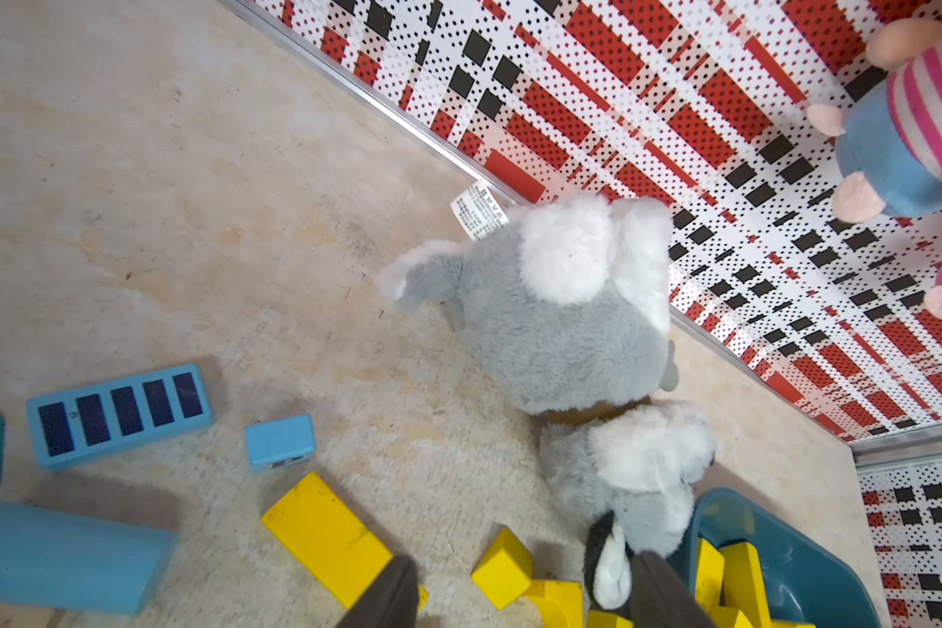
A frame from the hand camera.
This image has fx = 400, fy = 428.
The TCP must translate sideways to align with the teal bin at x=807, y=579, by 27 centimeters right.
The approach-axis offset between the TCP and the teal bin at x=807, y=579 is 18 centimeters.
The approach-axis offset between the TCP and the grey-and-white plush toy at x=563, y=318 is 16 centimeters.
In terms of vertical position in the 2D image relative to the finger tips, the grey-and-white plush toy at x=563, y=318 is further up.
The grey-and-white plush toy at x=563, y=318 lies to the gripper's right.
